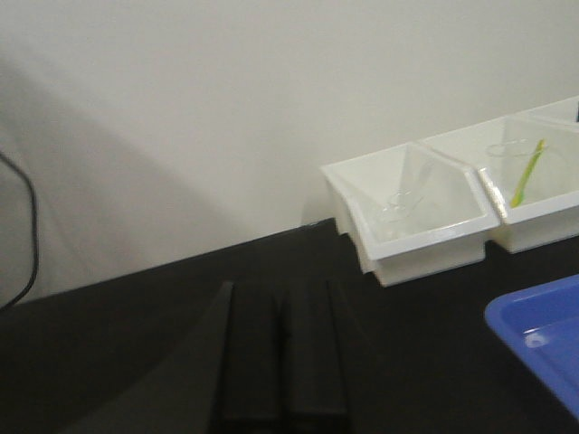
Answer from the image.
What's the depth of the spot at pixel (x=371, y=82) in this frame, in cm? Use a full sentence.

From the lens, the spot at pixel (x=371, y=82) is about 74.2 cm away.

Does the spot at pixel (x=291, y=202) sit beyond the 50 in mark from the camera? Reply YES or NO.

NO.

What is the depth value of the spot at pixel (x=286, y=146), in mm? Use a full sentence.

Measured from the camera, the spot at pixel (x=286, y=146) is 760 mm away.

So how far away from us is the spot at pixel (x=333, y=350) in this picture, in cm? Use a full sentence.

Looking through the camera, the spot at pixel (x=333, y=350) is about 8.6 cm away.

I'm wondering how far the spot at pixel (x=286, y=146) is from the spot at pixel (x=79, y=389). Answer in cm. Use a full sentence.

The vector from the spot at pixel (x=79, y=389) to the spot at pixel (x=286, y=146) has a length of 46.1 cm.

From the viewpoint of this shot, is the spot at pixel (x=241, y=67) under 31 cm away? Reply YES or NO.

NO.

